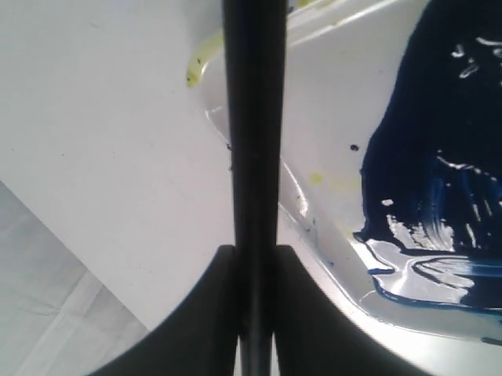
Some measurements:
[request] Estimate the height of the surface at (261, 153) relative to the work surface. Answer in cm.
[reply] 6.0
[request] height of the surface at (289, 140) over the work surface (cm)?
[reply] 0.0
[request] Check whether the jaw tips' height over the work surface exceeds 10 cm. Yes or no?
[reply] No
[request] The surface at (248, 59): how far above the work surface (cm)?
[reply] 5.5
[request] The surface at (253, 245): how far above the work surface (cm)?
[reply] 6.9
